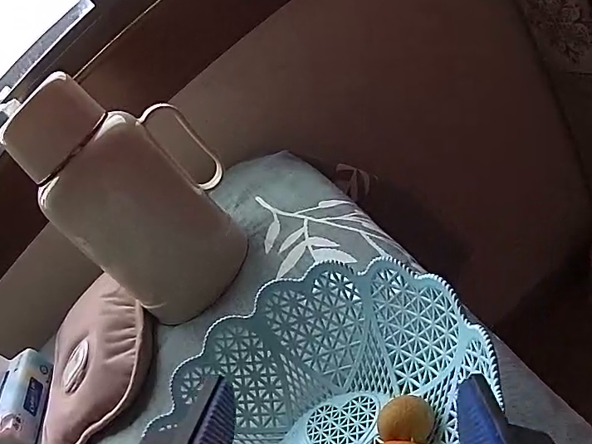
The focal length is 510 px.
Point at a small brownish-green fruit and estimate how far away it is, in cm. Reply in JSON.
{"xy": [406, 418], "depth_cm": 23.7}
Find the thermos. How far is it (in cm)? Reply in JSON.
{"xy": [136, 213], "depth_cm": 40.4}
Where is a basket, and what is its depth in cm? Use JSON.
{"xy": [315, 329], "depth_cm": 30.8}
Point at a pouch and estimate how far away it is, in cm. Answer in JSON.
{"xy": [99, 379], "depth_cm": 40.8}
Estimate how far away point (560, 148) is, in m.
0.918
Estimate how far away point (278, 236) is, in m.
0.452
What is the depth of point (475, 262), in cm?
94.5
